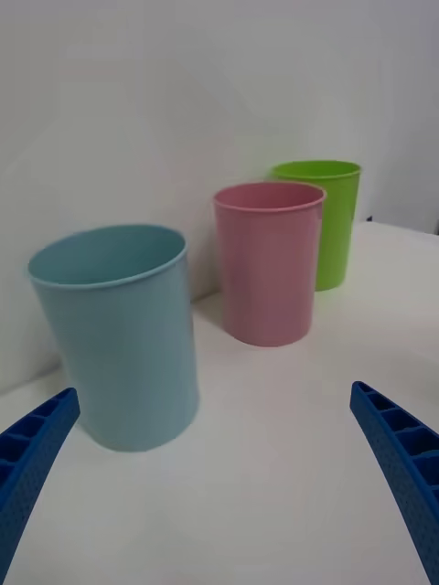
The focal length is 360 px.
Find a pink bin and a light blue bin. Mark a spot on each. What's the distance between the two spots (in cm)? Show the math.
Pink bin: at (269, 266), depth ~ 49.6 cm
Light blue bin: at (120, 338), depth ~ 33.0 cm
Gap in the image plane ~ 17.9 cm
Depth gap = 49.6 - 33.0 = 16.6 cm
Distance = sqrt(gap in the image plane**2 + depth gap**2) = sqrt(17.9**2 + 16.6**2) = 24.4 cm
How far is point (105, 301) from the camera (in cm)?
30.5
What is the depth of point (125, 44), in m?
0.458
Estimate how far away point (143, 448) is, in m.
0.408
